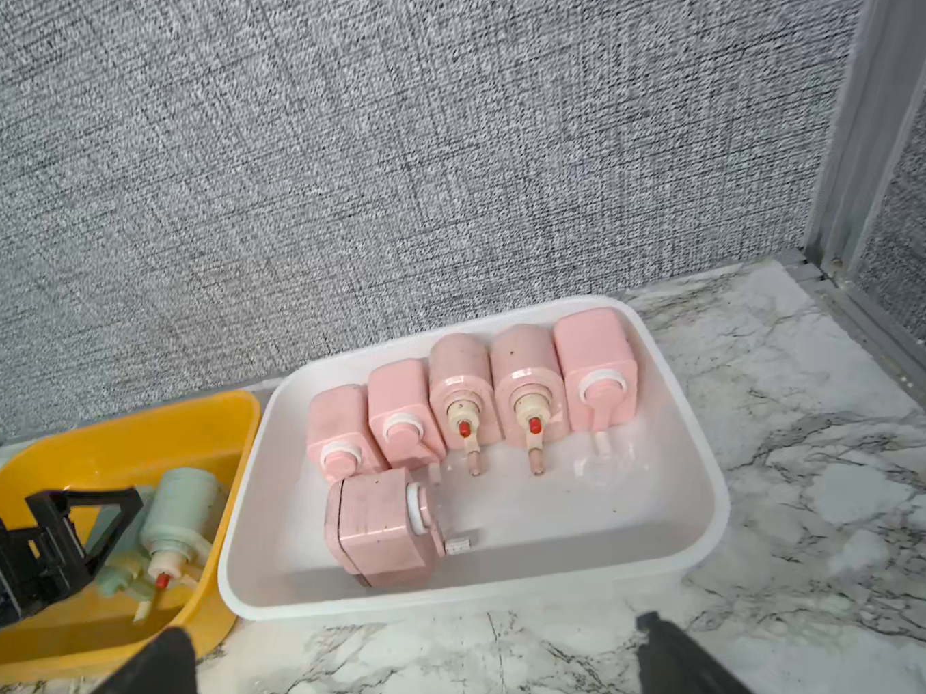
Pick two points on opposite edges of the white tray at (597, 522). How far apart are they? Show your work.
Actual size ≈ 35.7 cm
Edges: (242, 483), (703, 435)
Size in pixels = sqrt((703 - 242)^2 + (483 - 435)^2) = 463 px
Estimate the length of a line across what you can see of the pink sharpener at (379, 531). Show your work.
Actual size ≈ 7.9 cm
Edges: (325, 542), (434, 521)
Size in pixels = sqrt((434 - 325)^2 + (542 - 521)^2) = 111 px
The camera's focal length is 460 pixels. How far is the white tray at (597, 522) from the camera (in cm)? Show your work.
Depth = focal length * actual size / size in pixels = 460 * 35.7 / 463 = 35.5 cm
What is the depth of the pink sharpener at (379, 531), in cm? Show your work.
Depth = focal length * actual size / size in pixels = 460 * 7.9 / 111 = 32.7 cm
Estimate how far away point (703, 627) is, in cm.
29.3
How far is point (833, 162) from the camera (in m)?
0.450
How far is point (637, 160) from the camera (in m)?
0.464
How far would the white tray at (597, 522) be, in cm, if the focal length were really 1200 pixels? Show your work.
Depth = focal length * actual size / size in pixels = 1200 * 35.7 / 463 = 92.5 cm
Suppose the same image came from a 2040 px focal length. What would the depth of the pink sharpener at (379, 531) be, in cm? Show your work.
Depth = focal length * actual size / size in pixels = 2040 * 7.9 / 111 = 145.2 cm
